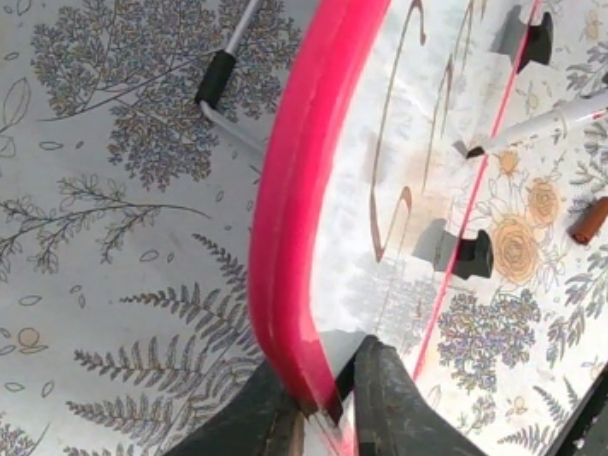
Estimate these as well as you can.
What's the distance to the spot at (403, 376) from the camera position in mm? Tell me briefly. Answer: 118 mm, roughly.
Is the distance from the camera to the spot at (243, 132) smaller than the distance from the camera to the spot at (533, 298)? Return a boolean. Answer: true
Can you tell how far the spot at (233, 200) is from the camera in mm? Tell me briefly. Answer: Somewhere near 341 mm.
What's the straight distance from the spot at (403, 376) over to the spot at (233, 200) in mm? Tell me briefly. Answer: I get 231 mm.
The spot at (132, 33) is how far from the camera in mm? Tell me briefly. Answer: Its depth is about 326 mm.
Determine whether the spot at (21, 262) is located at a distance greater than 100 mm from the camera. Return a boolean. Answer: true
